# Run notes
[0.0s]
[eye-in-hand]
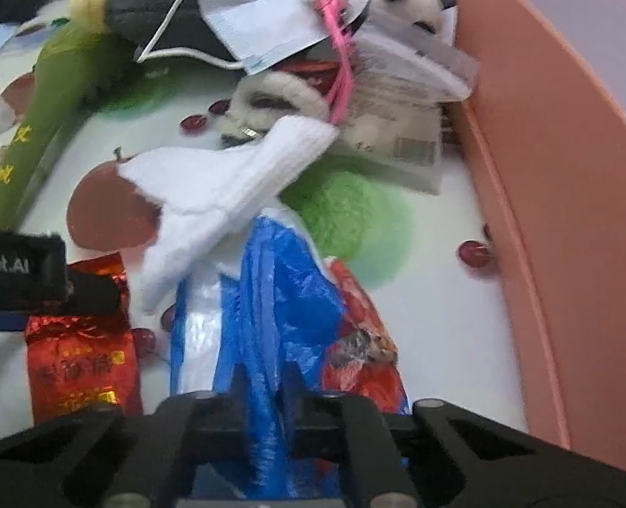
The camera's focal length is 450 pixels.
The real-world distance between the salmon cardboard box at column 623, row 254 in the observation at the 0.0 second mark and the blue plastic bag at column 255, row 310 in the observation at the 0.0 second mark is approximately 120 mm.
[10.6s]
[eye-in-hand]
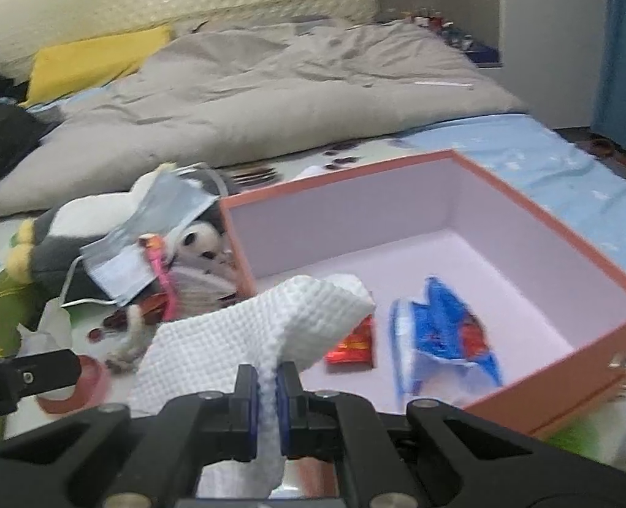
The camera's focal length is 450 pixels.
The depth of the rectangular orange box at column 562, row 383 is 286 mm.
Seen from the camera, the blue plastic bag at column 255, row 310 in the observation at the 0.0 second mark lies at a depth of 148 mm.
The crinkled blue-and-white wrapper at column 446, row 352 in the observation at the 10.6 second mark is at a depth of 370 mm.
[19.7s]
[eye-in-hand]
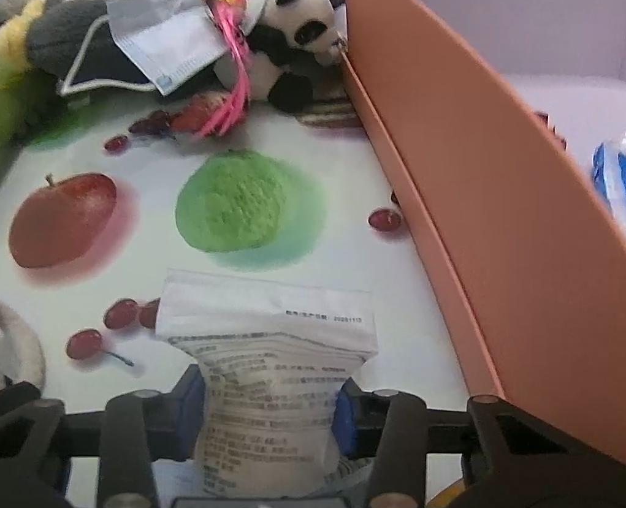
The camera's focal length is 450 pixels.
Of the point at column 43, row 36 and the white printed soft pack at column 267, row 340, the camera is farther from the point at column 43, row 36.
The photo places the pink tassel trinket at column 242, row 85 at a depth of 268 mm.
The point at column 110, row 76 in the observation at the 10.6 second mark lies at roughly 1546 mm from the camera.
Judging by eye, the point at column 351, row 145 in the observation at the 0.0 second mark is 262 mm from the camera.
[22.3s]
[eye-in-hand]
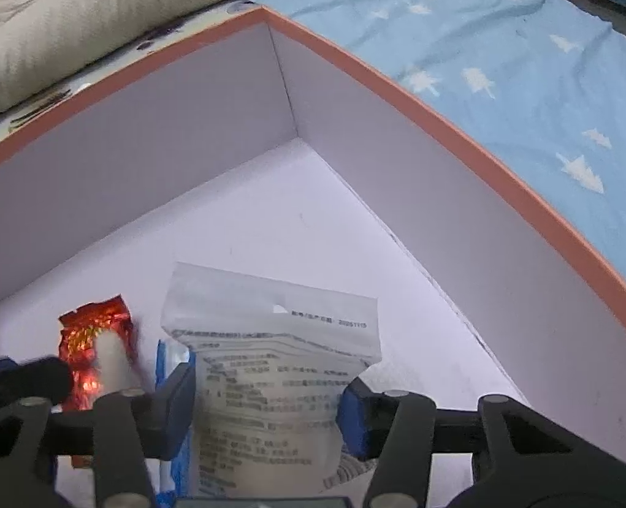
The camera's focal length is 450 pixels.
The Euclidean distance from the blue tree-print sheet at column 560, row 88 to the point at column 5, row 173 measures 463 mm.
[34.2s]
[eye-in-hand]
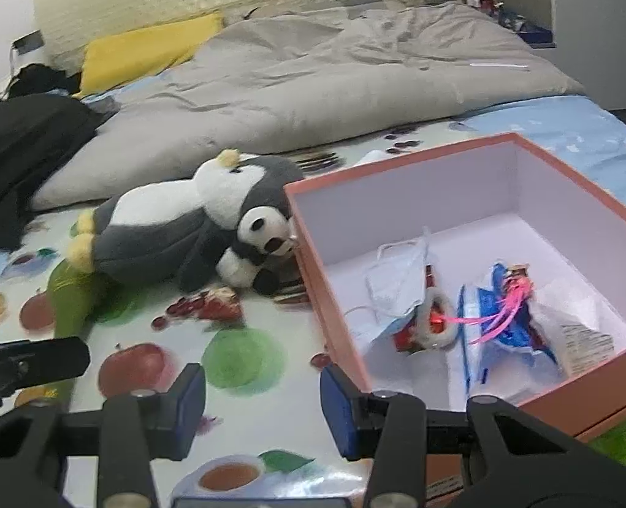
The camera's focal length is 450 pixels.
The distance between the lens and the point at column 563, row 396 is 242 mm.
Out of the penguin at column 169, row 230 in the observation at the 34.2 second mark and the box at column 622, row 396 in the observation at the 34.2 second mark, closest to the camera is the box.
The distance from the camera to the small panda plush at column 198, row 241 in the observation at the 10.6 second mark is 494 mm.
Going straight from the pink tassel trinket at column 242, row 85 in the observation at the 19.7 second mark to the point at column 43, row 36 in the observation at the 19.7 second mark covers 172 mm.
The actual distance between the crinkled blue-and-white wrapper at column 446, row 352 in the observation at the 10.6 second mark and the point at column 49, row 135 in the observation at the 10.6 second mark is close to 1048 mm.
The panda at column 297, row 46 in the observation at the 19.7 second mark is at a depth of 303 mm.
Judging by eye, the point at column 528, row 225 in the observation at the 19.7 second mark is 131 mm from the camera.
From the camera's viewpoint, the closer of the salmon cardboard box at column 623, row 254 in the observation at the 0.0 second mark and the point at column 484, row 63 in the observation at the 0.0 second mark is the salmon cardboard box at column 623, row 254 in the observation at the 0.0 second mark.
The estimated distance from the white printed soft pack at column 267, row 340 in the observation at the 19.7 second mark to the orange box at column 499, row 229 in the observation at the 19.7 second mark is 89 mm.
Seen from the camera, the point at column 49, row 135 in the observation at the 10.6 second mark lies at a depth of 974 mm.
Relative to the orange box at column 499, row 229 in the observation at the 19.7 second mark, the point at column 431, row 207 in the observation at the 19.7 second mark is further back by 64 mm.
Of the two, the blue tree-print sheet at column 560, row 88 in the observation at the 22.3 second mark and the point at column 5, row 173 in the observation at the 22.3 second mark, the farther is the blue tree-print sheet at column 560, row 88 in the observation at the 22.3 second mark.
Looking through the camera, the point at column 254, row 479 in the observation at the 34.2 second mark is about 345 mm away.
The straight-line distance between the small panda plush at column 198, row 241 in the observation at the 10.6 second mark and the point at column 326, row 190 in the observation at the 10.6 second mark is 159 mm.
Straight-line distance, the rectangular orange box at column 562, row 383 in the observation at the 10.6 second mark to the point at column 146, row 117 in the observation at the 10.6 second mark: 944 mm.
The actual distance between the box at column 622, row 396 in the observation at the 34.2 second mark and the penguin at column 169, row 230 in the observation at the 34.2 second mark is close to 503 mm.
